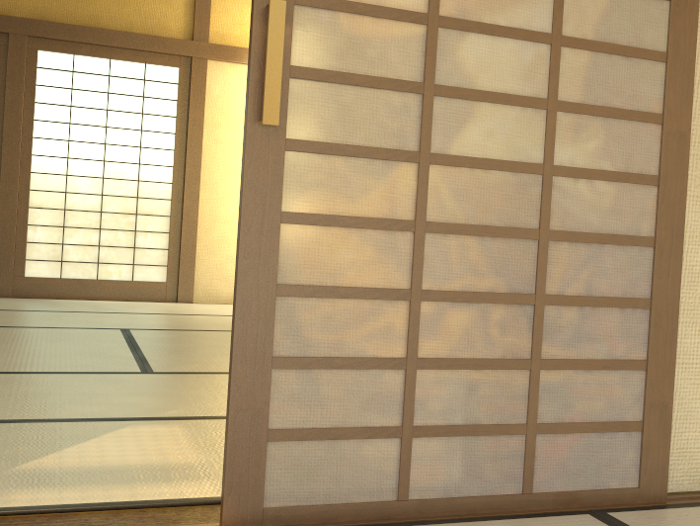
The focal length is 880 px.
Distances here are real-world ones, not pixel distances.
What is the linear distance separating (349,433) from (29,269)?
6.11 meters

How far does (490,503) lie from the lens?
7.84ft

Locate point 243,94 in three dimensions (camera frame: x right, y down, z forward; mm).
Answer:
(-987, -1564, 8160)

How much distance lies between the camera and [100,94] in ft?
25.6

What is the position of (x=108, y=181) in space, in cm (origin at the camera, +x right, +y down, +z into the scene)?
(-213, -72, 786)

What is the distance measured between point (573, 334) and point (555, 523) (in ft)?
1.69

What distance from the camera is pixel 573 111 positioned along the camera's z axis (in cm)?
241

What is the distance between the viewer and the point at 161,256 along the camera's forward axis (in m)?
8.03

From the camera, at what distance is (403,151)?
2.26 m

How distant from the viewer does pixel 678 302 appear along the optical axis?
2.55 m

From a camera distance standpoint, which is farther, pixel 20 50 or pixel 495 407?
pixel 20 50

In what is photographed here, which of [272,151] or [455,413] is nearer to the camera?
[272,151]

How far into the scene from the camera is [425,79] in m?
2.27

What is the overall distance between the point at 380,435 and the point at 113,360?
2666 mm

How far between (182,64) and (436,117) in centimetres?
610

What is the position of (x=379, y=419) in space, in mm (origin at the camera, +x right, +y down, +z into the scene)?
(78, 407, 2289)

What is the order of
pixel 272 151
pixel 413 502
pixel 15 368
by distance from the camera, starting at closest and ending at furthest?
pixel 272 151
pixel 413 502
pixel 15 368

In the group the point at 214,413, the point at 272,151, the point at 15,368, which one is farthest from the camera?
the point at 15,368

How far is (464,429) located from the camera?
92.9 inches

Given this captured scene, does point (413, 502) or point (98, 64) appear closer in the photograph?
point (413, 502)

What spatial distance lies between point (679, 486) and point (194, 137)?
240 inches

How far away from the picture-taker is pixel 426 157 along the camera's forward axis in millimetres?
2282

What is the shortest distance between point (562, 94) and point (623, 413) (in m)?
0.94
